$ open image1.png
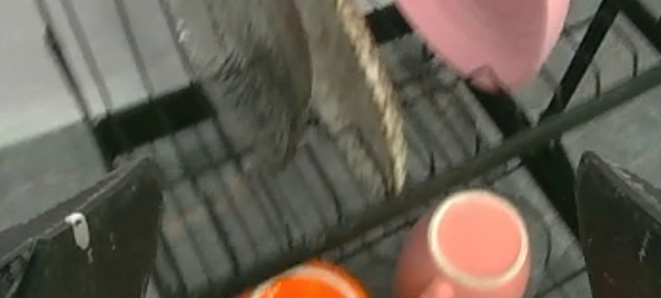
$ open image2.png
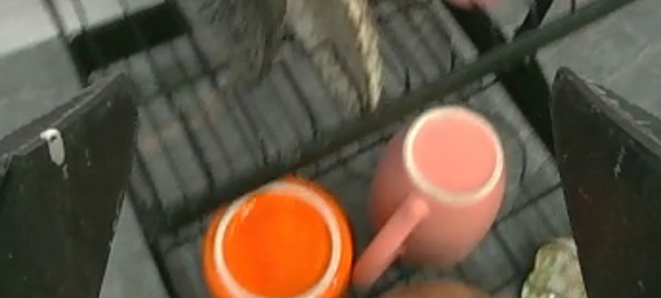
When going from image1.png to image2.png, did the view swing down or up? down
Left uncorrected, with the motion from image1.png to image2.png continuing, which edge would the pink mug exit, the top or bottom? top
